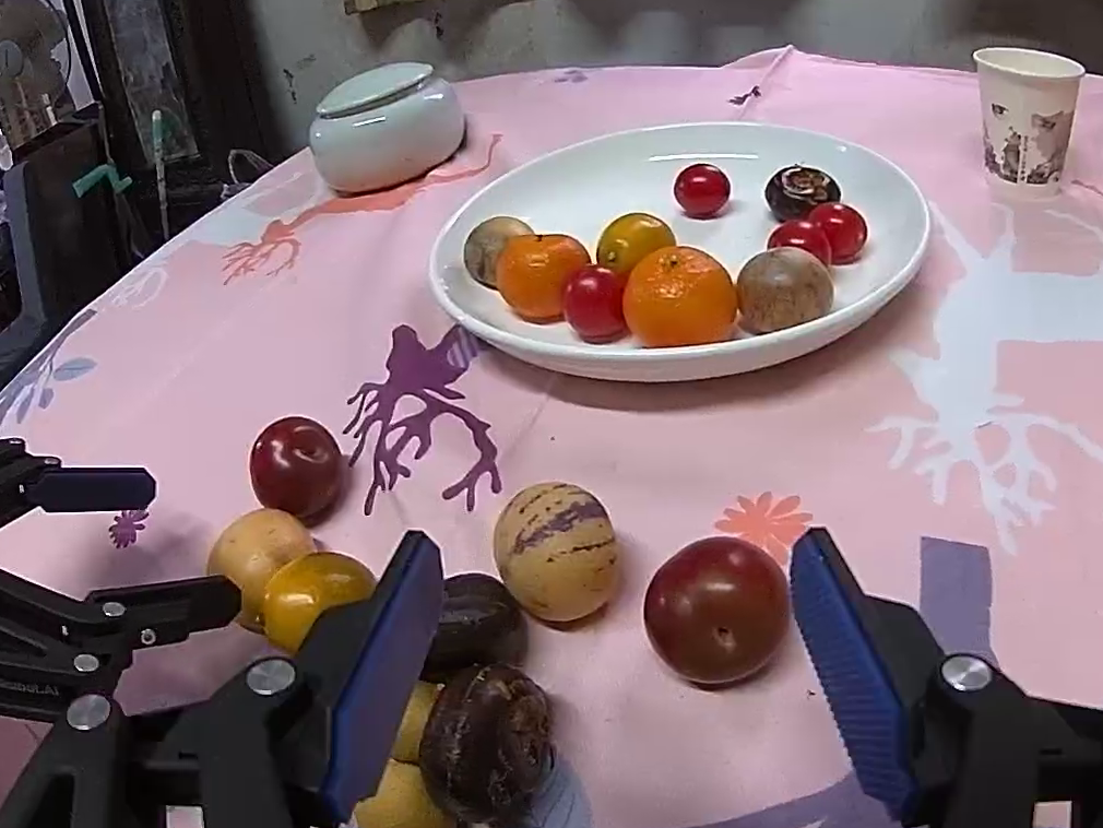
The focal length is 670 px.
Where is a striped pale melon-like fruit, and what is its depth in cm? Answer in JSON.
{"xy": [554, 552], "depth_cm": 18.0}
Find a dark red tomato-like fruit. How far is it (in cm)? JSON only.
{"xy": [718, 610], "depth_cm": 16.1}
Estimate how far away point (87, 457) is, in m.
0.30
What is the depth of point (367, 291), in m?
0.38
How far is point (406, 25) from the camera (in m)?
1.18
